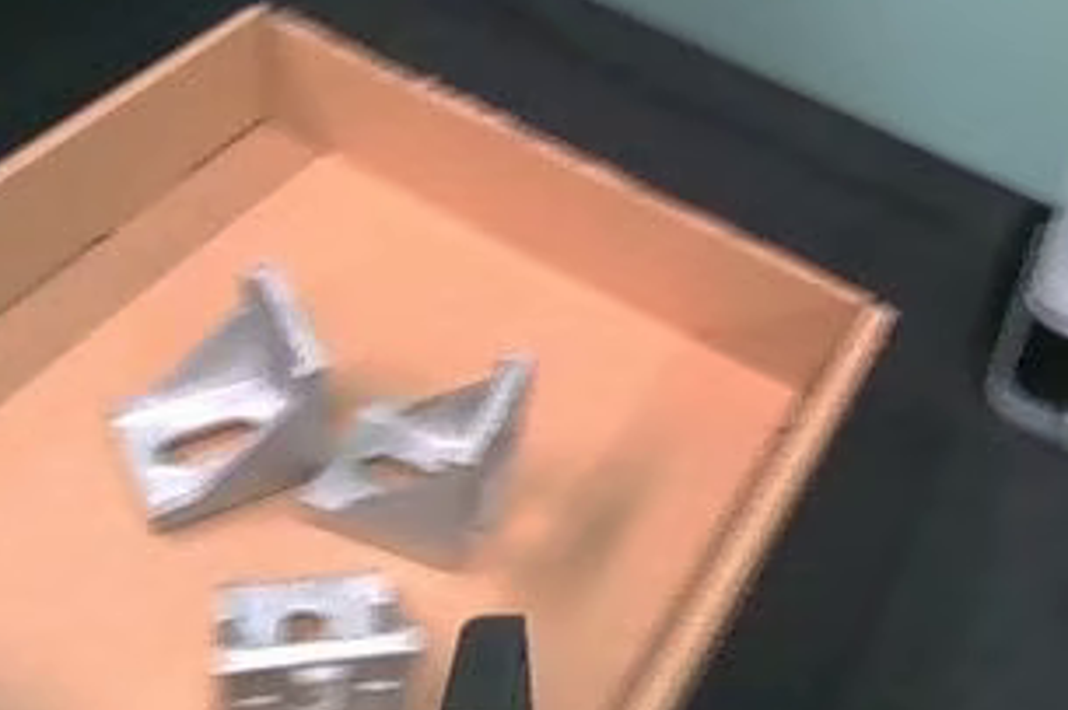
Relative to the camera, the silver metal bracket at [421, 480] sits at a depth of 30 centimeters.
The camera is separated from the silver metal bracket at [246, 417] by 33 centimeters.
